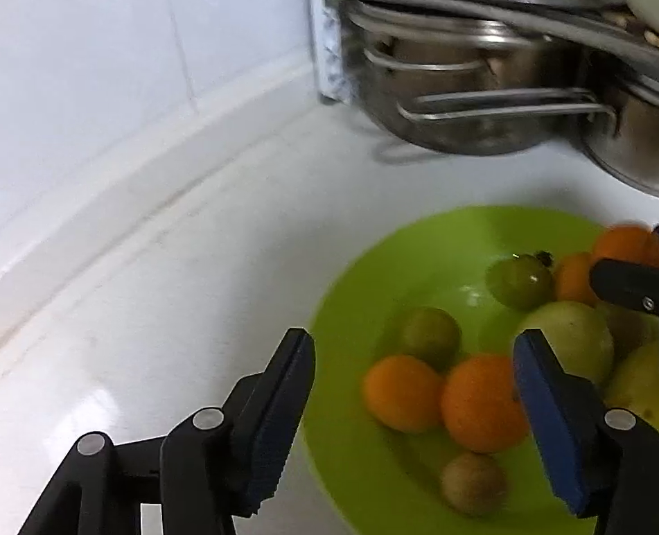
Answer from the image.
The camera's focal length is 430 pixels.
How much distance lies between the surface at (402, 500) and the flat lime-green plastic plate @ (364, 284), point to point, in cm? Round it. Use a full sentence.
The actual distance between the surface at (402, 500) and the flat lime-green plastic plate @ (364, 284) is close to 11 centimeters.
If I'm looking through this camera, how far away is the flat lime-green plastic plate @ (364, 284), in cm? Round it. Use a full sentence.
The flat lime-green plastic plate @ (364, 284) is at a depth of 23 centimeters.
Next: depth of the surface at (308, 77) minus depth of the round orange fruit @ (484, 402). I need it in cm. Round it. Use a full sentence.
In this image, the surface at (308, 77) is behind the round orange fruit @ (484, 402) by roughly 23 centimeters.
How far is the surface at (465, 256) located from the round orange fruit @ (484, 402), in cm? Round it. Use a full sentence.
The direct distance between the surface at (465, 256) and the round orange fruit @ (484, 402) works out to 11 centimeters.
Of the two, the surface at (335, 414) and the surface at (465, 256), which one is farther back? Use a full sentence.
Of the surface at (335, 414) and the surface at (465, 256), the camera is farther from the surface at (465, 256).
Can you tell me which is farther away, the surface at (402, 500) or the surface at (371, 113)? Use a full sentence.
Of the surface at (402, 500) and the surface at (371, 113), the more remote from the camera is the surface at (371, 113).
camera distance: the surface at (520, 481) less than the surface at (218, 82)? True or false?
True
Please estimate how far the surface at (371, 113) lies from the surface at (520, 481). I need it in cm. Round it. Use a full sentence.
The estimated distance from the surface at (520, 481) to the surface at (371, 113) is 32 centimeters.
